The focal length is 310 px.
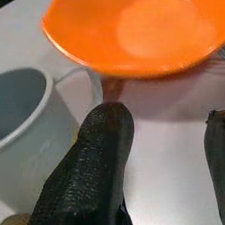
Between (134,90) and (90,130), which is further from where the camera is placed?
(134,90)

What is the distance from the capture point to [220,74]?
267mm

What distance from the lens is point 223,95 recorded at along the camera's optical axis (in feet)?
0.815

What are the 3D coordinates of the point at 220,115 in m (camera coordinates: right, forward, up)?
(0.030, 0.084, -0.001)

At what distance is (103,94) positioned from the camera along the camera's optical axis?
0.307 meters

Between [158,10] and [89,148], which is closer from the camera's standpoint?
[89,148]

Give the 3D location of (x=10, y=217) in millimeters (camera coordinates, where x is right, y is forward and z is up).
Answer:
(-71, 231, -74)

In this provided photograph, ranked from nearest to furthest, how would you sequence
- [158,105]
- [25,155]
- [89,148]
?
[89,148]
[25,155]
[158,105]

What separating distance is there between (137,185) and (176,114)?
69 mm

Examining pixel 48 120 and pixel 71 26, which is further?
pixel 71 26

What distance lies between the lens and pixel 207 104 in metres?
0.249

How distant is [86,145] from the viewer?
0.071m

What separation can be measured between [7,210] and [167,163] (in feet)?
0.427

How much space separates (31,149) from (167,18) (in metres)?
0.221

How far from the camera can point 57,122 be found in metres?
0.206

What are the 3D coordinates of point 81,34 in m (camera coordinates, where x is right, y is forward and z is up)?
(-0.032, 0.325, 0.082)

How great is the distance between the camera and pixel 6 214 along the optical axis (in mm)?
251

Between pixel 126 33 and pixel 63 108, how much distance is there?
16.5 centimetres

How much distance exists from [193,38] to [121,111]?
237 mm

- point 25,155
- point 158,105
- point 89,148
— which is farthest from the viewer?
point 158,105

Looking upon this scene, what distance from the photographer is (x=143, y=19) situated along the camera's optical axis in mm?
350

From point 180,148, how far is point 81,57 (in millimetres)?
123

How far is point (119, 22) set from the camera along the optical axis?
0.361 m
